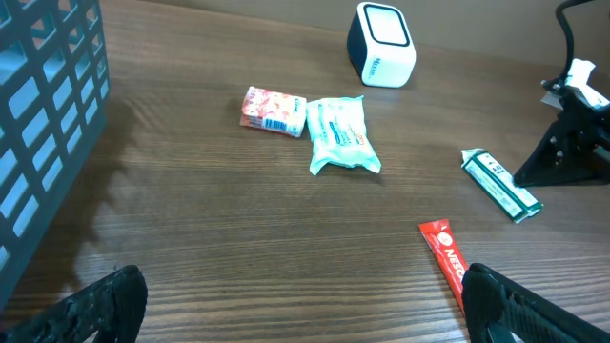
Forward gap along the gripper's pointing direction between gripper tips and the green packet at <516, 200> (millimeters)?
244mm forward.

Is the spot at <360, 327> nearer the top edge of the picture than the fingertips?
No.

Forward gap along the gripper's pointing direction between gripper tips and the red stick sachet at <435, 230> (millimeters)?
194mm forward.

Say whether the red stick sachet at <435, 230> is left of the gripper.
no

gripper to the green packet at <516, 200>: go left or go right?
It's right for the green packet at <516, 200>.

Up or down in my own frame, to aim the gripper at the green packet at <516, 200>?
The gripper should go down.

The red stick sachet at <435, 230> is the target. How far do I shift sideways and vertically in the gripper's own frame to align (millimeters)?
You'd move 136mm right and 126mm down.

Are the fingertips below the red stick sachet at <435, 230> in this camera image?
Yes.

